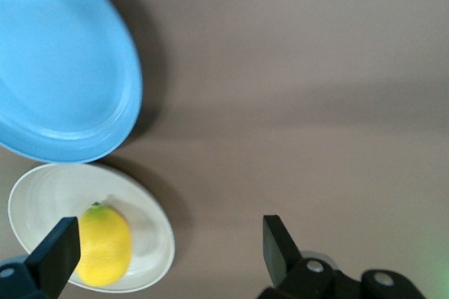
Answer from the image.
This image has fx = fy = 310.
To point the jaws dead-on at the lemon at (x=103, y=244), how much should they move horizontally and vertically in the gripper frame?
Left by 7.9 cm, then down by 9.9 cm

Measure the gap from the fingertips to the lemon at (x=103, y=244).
19.2 cm

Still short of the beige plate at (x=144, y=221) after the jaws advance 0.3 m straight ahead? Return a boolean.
False

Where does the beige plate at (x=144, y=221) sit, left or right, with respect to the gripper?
Left

